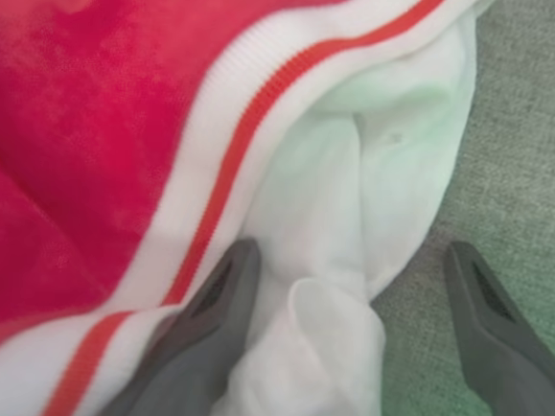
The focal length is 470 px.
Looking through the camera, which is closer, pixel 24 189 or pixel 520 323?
pixel 520 323

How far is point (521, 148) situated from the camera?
0.090 metres

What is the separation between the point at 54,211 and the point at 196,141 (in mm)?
33

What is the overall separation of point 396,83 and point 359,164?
1.8 centimetres

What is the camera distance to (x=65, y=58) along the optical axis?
94mm

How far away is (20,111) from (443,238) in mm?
86

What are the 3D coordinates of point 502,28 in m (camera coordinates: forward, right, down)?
(0.094, 0.048, -0.038)

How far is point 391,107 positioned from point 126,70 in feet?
0.165

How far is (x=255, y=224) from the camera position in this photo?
0.099 meters

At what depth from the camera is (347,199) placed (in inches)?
3.66

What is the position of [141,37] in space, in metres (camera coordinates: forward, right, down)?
(0.090, -0.025, -0.031)

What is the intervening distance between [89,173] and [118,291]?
24mm

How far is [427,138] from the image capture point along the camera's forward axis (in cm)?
9.2

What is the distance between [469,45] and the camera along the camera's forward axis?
0.288 ft

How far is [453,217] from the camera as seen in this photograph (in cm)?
9.3

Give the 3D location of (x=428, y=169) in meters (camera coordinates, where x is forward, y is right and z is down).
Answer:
(0.092, 0.030, -0.008)

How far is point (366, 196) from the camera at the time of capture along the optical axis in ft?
0.310

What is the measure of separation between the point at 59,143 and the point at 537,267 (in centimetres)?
9.5

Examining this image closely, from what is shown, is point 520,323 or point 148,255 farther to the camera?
point 148,255

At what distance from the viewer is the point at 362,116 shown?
9.2 centimetres
